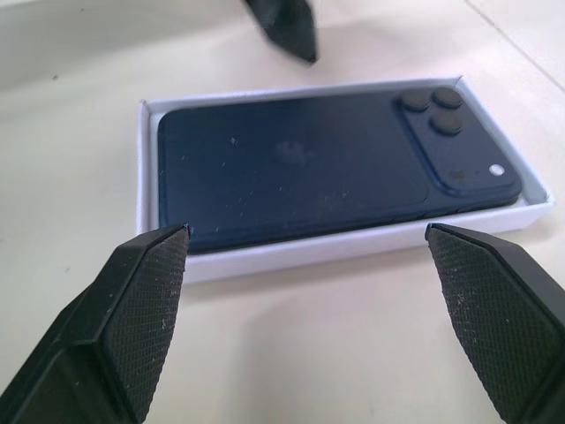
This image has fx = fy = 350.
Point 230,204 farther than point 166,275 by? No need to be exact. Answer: 6 centimeters
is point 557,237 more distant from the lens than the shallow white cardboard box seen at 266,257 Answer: yep
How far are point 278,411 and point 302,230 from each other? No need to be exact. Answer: 7 centimeters
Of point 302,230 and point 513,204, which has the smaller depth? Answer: point 302,230
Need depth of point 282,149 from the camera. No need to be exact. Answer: 17 centimeters
